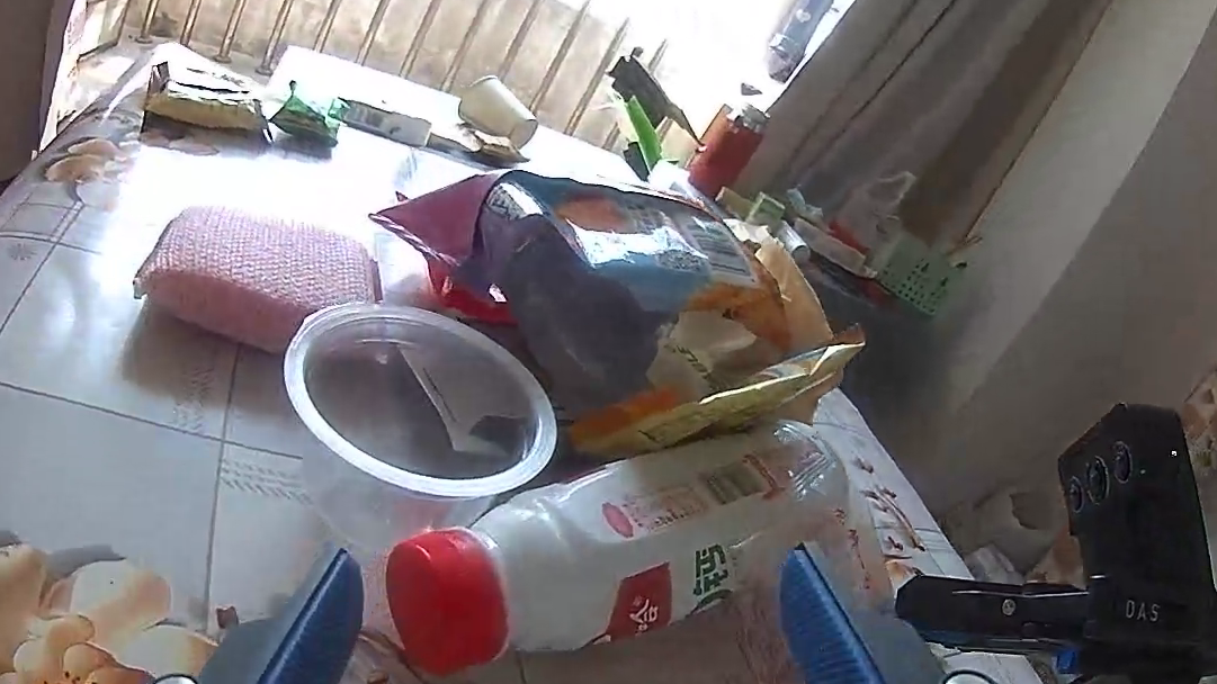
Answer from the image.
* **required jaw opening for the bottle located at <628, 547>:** 2.1 inches
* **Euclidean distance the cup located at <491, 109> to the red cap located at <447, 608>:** 28.4 inches
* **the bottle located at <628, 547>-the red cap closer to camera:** the red cap
